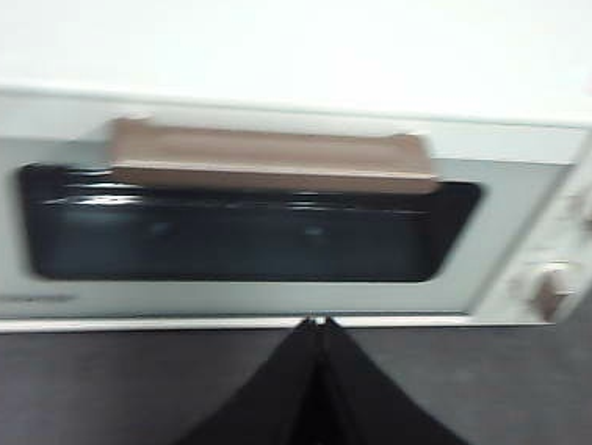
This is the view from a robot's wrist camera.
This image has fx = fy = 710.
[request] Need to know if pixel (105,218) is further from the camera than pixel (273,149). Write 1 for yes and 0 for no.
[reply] 1
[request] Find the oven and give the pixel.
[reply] (276,104)
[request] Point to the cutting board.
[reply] Cutting board not found
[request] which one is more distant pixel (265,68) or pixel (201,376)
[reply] Pixel (201,376)
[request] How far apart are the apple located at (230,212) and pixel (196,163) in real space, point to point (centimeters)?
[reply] Apple not found
